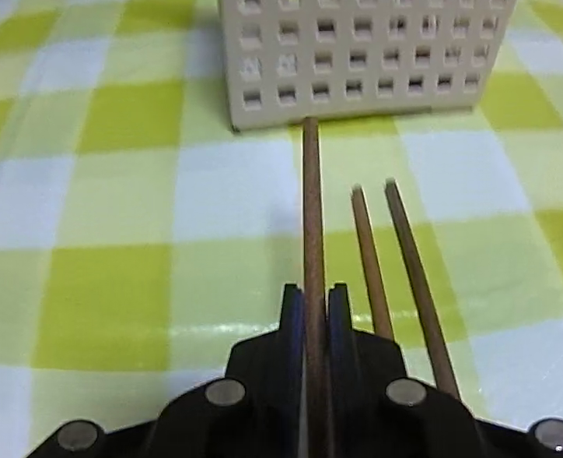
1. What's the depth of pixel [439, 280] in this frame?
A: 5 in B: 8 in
B
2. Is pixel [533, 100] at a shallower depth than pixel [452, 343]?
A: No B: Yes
A
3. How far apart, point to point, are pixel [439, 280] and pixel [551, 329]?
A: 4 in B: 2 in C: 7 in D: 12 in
B
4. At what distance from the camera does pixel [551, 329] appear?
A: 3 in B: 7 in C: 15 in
B
